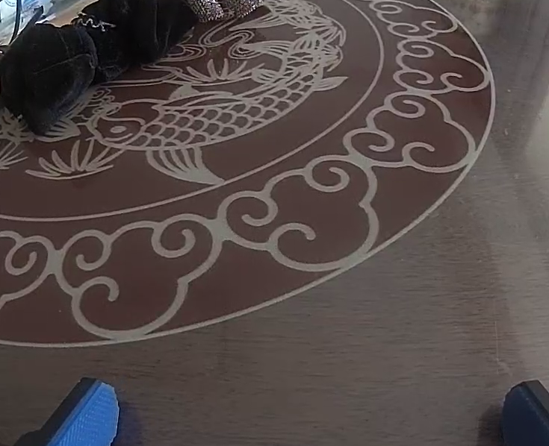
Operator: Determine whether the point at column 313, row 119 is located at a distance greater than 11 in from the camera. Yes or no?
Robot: no
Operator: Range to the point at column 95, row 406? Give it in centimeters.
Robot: 10.4 cm
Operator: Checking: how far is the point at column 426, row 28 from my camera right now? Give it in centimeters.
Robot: 24.3 cm
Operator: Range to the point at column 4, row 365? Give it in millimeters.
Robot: 128 mm
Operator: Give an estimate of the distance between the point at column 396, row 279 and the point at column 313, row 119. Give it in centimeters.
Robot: 8.3 cm
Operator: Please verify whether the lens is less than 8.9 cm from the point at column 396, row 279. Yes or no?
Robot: no
